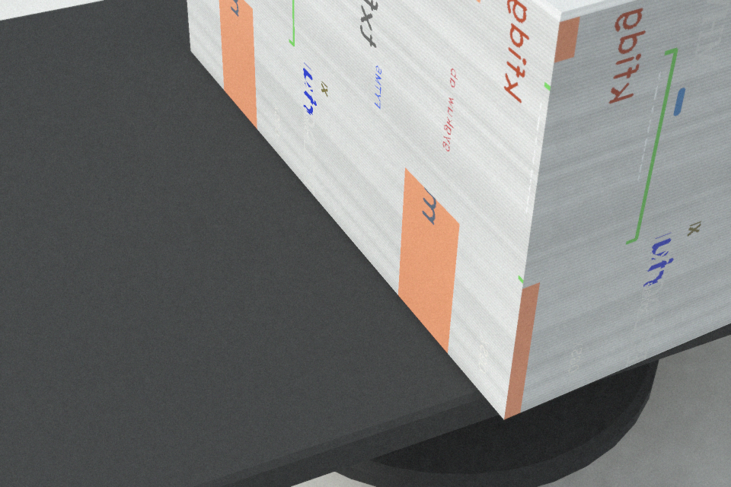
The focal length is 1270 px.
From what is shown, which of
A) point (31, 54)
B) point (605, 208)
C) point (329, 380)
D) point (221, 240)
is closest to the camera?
point (605, 208)

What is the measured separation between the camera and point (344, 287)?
0.238m

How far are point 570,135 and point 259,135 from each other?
0.362ft

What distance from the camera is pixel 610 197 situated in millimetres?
191

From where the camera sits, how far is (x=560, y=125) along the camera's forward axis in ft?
0.575

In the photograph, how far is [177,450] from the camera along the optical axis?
0.676ft

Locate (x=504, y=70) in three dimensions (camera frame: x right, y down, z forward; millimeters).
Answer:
(20, -24, 179)

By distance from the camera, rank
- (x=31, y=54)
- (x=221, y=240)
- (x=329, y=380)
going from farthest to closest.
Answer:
(x=31, y=54) > (x=221, y=240) > (x=329, y=380)

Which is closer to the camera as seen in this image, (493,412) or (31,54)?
(493,412)

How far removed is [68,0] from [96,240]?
23.6cm

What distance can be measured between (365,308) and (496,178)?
0.052 metres

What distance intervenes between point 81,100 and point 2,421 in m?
0.096

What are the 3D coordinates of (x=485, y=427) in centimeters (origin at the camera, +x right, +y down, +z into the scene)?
(2.8, 4.3, 29.5)

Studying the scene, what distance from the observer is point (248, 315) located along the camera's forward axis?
0.231 metres

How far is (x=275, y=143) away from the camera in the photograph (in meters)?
0.268

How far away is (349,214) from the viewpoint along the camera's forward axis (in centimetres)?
24.4

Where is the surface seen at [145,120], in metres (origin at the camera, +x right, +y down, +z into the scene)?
(-0.048, -0.027, 0.278)

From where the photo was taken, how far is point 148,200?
0.841 feet

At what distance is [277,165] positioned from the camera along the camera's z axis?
0.874 ft

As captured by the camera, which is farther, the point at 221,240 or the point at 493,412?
the point at 221,240

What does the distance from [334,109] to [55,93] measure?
0.082m

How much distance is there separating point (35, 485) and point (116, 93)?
112mm
